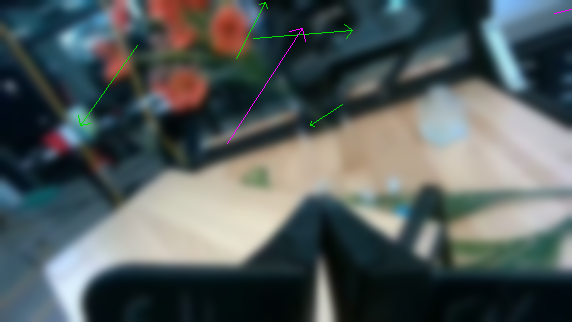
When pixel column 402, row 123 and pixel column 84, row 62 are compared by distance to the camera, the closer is pixel column 402, row 123.
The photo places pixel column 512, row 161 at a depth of 16.1 in.
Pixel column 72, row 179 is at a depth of 150.9 in.
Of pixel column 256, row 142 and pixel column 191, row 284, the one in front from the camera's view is pixel column 191, row 284.
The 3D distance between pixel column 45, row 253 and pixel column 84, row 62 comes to 81.5 in.
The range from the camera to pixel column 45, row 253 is 103.8 in.
